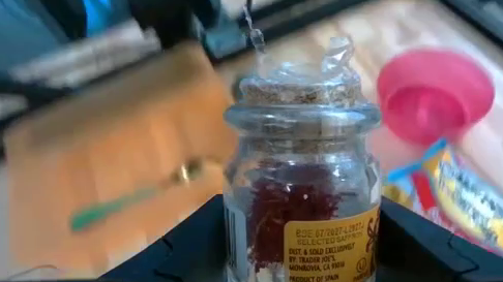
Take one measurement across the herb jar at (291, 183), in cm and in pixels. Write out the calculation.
True size ~ 3.4 cm
Edge pixels: (227, 183), (379, 183)
Size in the image = 379 - 227 = 152 px
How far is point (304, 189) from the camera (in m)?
0.067
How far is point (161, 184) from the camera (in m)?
0.407
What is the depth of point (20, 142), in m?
0.429
